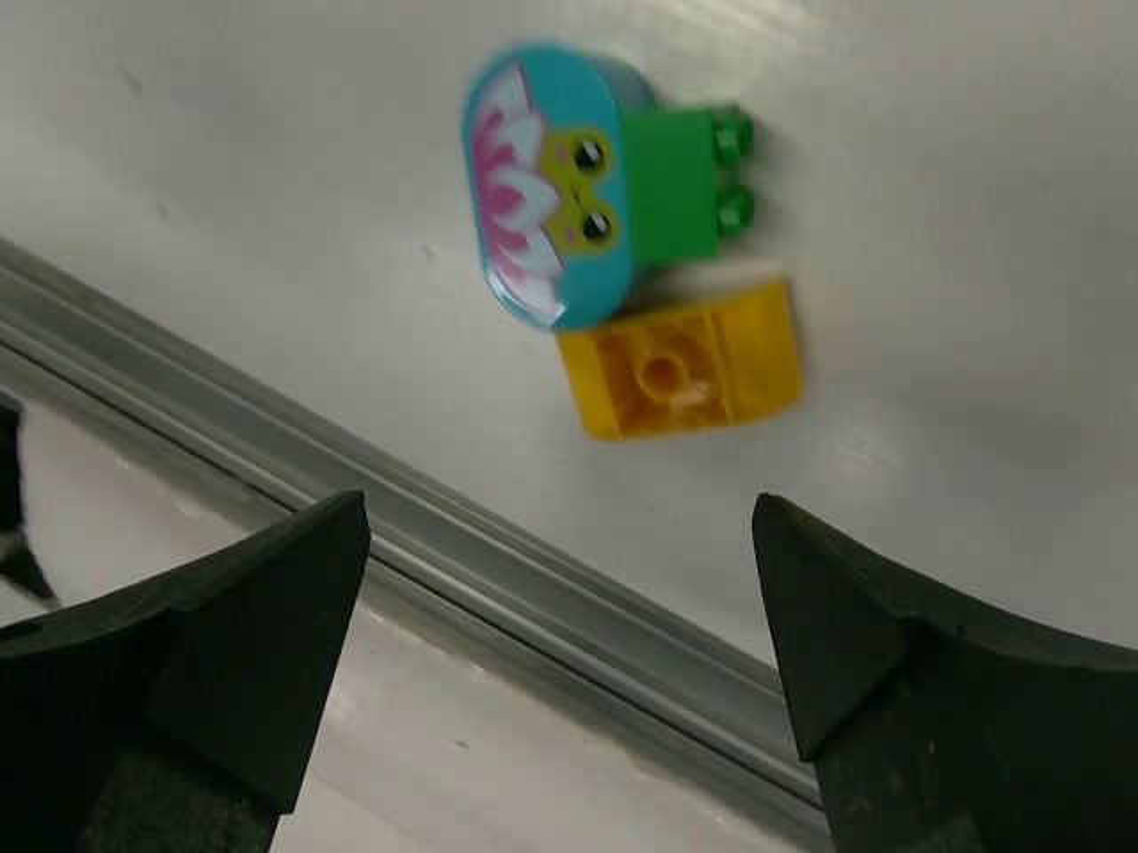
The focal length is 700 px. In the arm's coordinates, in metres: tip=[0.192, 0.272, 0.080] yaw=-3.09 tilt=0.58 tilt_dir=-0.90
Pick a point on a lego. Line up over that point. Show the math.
Lego: at (689, 368)
Where the gripper would land: (622, 431)
Error right in the picture ≈ 0.017 m
Error up in the picture ≈ 0.019 m
Picture right, in the arm's axes = (cos(yaw), sin(yaw)) = (cos(-3.09), sin(-3.09)) = (-0.999, -0.052)
Picture up, in the arm's axes = (-sin(yaw), cos(yaw)) = (0.052, -0.999)
Move = error right × picture right + error up × picture up = 0.017 × (-0.999, -0.052) + 0.019 × (0.052, -0.999) = (-0.016, -0.020) m
Target = tip + move = (0.192, 0.272) + (-0.016, -0.020) = (0.176, 0.252) m
Length of the move = √((-0.016)² + (-0.020)²) = 0.026 m
Lined up to begin with (within 0.02 m)? 0.026 ≥ 0.02, so no
